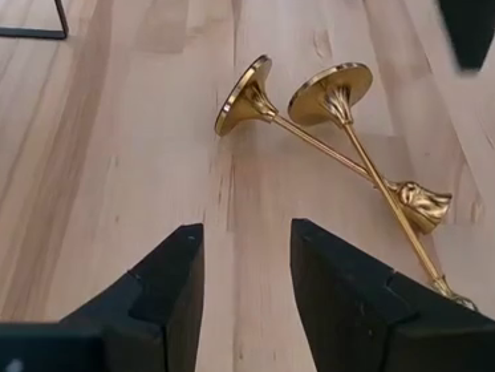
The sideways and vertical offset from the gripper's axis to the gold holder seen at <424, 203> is 0.129m to the right and 0.064m down.
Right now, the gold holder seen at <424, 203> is 0.214m from the gripper tips.
